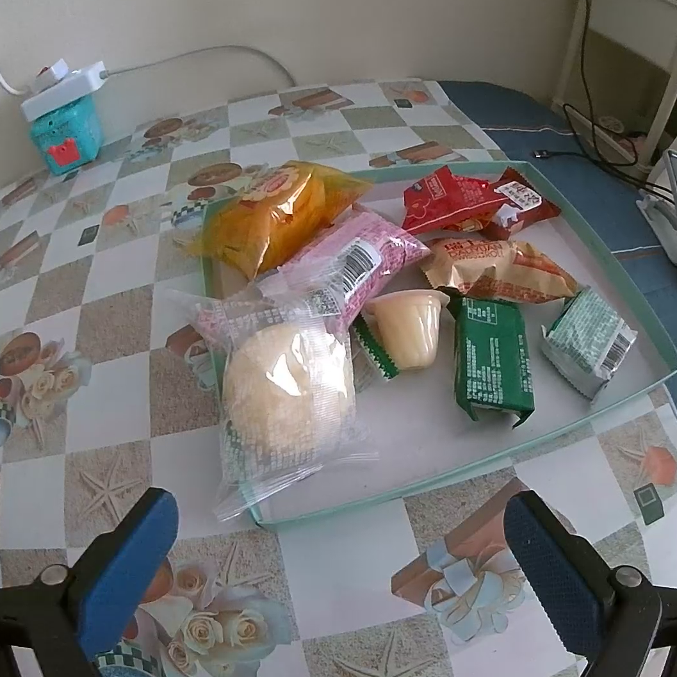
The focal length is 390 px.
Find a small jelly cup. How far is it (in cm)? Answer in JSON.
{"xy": [411, 328], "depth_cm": 20.4}
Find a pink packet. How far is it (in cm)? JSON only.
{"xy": [352, 261], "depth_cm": 19.9}
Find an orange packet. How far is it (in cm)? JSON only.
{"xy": [280, 217], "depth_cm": 21.0}
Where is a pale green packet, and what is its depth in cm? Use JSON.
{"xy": [588, 341], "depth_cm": 20.5}
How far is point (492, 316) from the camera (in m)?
0.21
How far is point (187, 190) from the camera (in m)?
0.32
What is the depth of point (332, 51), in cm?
40.0
